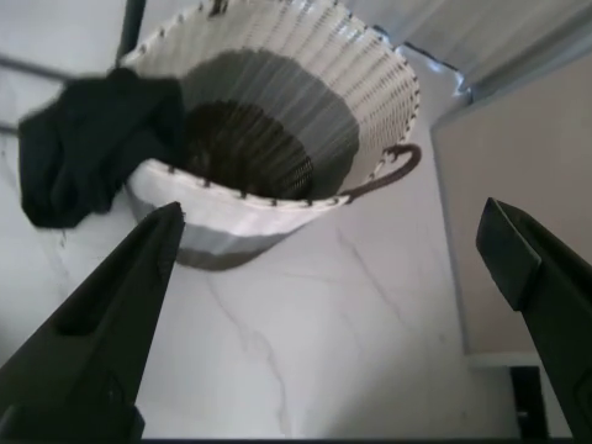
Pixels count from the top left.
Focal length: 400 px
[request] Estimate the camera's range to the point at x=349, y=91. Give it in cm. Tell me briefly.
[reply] The point at x=349, y=91 lies at roughly 79.4 cm from the camera.
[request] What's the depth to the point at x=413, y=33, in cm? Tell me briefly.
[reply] The z-distance from the camera to the point at x=413, y=33 is 136.1 cm.
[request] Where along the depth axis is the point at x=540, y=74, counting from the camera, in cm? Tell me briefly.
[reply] The depth of the point at x=540, y=74 is 114.4 cm.
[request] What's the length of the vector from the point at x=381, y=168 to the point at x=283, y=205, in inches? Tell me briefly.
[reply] The distance of the point at x=381, y=168 from the point at x=283, y=205 is about 6.7 in.
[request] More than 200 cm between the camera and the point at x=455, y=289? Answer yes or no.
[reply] no
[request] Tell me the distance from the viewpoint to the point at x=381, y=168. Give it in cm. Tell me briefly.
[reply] The depth of the point at x=381, y=168 is 57.1 cm.
